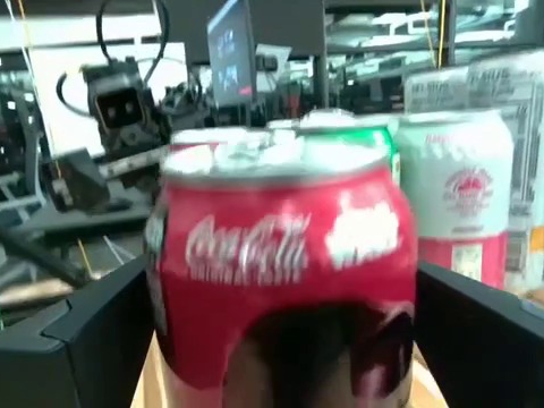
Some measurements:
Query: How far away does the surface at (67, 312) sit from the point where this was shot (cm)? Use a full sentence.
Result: Along the camera's viewing axis, the surface at (67, 312) is 6.6 centimeters out.
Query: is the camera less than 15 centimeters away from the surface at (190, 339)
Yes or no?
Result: Yes.
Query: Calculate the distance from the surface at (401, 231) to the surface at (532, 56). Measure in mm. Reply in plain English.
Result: Straight-line distance, the surface at (401, 231) to the surface at (532, 56): 206 millimeters.
